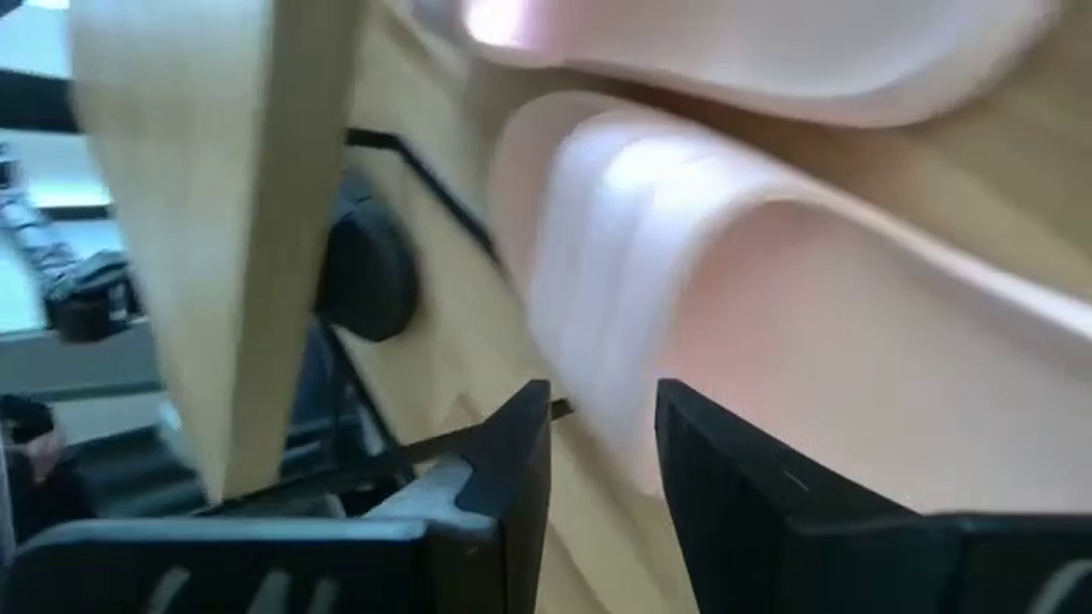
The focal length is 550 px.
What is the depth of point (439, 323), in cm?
31.6
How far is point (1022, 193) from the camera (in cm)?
12.8
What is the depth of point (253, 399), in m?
0.103
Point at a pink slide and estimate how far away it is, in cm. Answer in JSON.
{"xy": [855, 62], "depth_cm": 14.8}
